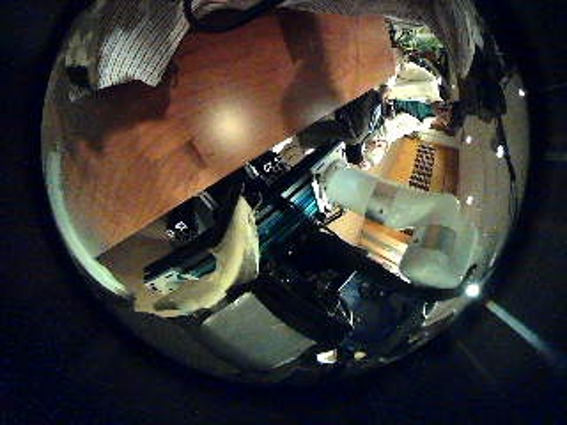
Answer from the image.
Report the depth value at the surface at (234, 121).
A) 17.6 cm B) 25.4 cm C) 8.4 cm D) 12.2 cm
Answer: D
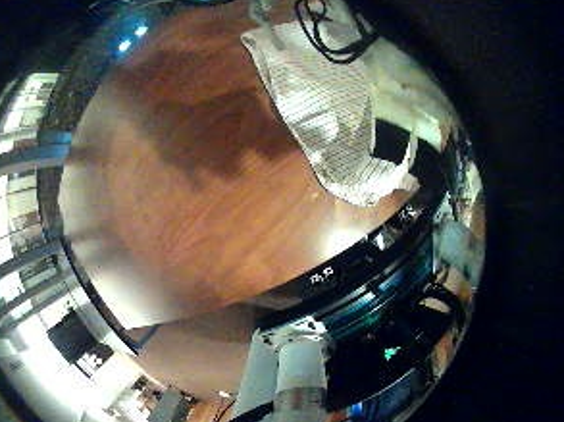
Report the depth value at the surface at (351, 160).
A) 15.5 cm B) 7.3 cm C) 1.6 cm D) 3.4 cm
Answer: A
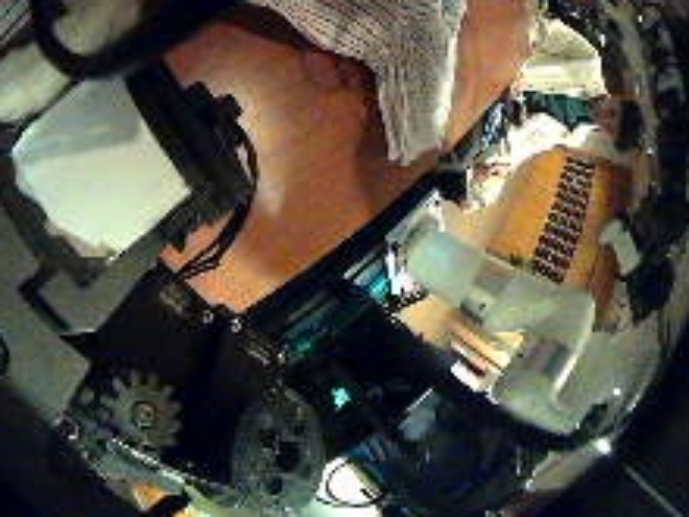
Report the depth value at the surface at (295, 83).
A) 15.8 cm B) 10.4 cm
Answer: B
